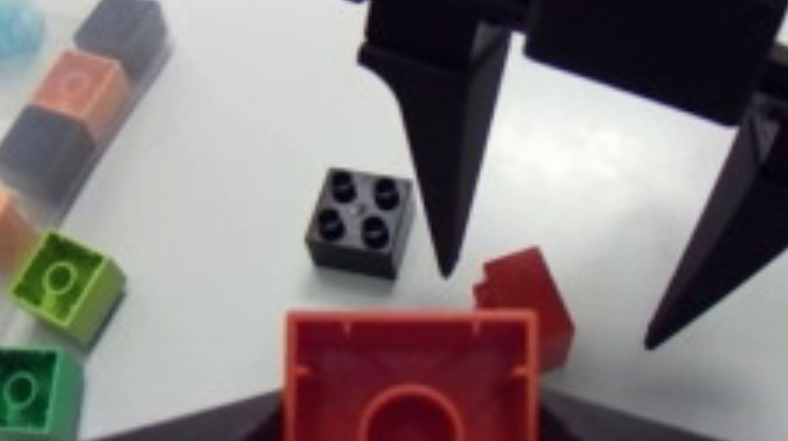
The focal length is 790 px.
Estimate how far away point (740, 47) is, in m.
0.126
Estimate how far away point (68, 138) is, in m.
0.297
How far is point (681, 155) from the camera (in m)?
0.302
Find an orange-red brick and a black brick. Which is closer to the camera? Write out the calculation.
Orange-red brick: pixel (415, 439), depth ≈ 9.9 cm
Black brick: pixel (355, 225), depth ≈ 27.6 cm
Compare the depths: 9.9 < 27.6
Closer: orange-red brick
